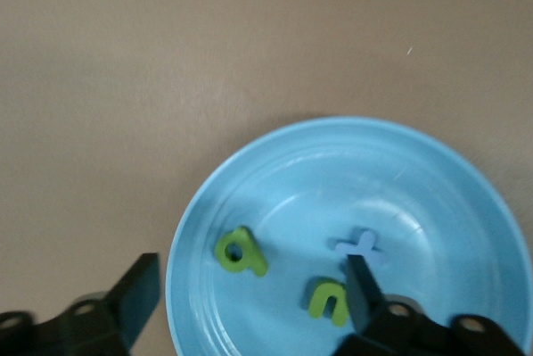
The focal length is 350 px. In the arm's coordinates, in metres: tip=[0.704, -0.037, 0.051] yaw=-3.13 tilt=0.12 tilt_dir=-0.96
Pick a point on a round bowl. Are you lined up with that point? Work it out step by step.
Round bowl: at (240, 252)
Spot straight below the gripper: (262, 248)
Gap right in the picture ≈ -0.014 m
Gap up in the picture ≈ -0.003 m
Picture right, in the arm's axes = (cos(yaw), sin(yaw)) = (cos(-3.13), sin(-3.13)) = (-1.000, -0.012)
Picture up, in the arm's axes = (-sin(yaw), cos(yaw)) = (0.012, -1.000)
Move = gap right * picture right + gap up * picture up = -0.014 * (-1.000, -0.012) + (-0.003) * (0.012, -1.000) = (0.014, 0.003) m
Target = tip + move = (0.704, -0.037) + (0.014, 0.003) = (0.718, -0.034) m
Length of the move = sqrt(0.014^2 + 0.003^2) = 0.014 m
Lined up (within 0.02 m)? 0.014 < 0.02, so yes
